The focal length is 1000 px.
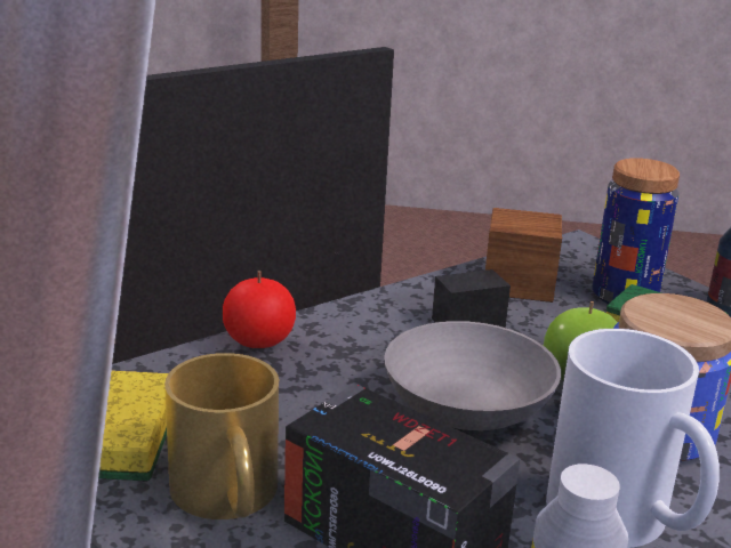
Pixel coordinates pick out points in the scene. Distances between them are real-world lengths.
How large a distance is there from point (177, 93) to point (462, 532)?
2.427 feet

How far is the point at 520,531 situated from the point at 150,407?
0.266 meters

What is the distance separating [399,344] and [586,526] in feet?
0.956

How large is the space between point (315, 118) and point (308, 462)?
0.744 m

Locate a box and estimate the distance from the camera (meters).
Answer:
[394,478], 0.559 meters

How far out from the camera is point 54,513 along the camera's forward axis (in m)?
0.288

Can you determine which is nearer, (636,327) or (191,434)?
(191,434)

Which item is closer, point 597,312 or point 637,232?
point 597,312

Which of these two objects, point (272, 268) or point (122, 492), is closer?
point (122, 492)

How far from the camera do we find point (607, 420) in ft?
1.943

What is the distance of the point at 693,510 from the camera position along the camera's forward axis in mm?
587

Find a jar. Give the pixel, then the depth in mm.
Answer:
(635, 227), 891 mm

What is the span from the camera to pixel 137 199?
1163 millimetres

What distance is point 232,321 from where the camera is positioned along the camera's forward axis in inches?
31.75

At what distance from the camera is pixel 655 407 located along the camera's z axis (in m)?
0.582

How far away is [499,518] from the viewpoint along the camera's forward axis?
58.6 centimetres

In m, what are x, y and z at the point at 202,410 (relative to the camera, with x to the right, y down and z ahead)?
(-0.098, 0.082, 0.600)

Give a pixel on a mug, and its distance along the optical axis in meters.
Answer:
(634,426), 0.588 meters

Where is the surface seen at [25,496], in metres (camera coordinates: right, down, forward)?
(-0.095, 0.062, 0.279)

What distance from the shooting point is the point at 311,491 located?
1.991ft
